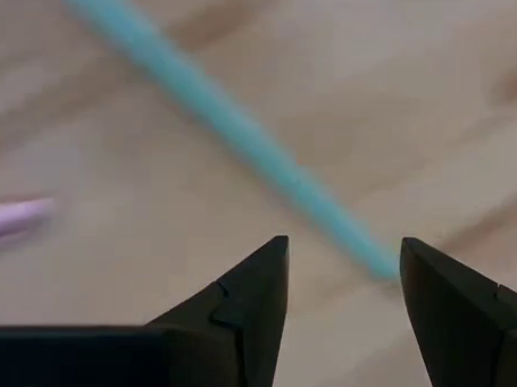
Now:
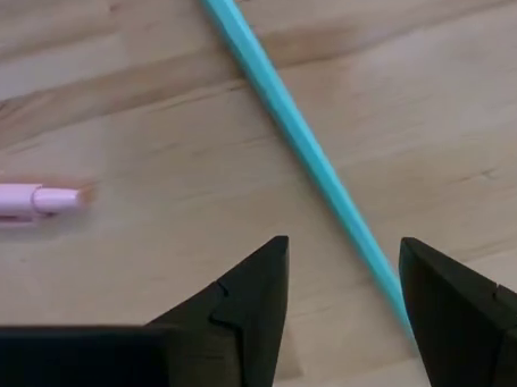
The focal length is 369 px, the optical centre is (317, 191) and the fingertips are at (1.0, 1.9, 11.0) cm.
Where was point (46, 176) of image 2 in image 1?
[8, 195]
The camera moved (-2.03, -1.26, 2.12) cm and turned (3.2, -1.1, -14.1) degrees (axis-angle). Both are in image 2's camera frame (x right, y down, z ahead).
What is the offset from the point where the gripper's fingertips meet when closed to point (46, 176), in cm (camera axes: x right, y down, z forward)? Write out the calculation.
In image 1: (8, 195)
Lens distortion: small
Without the rotation = (8, 195) rotated by (-3.2, 1.1, 14.1) degrees = (26, 142)
Parallax in y = 142 - 176 = -34 px
Pixels from centre = 142 - 191 = -49 px
Depth = (focal length · move down - pixels from centre · move ahead) / parallax = (369 · (-1.26) - (-49) · 2.12) / (-34) = (-464.94 - (-103.88)) / (-34) = -361.06 / (-34) = 10.6 cm
Right of the camera = (x - centre x) · depth / focal length = (46 - 317) · 10.6 / 369 = -7.8 cm
Down from the camera = (y - centre y) · depth / focal length = (176 - 191) · 10.6 / 369 = -0.4 cm
From the fingertips = (right, down, depth) - fingertips = (-7.8, -0.4, 10.6) - (1.0, 1.9, 11.0) = (-8.8, -2.3, -0.4) cm
If I closed now, would that point be between the fingertips? no
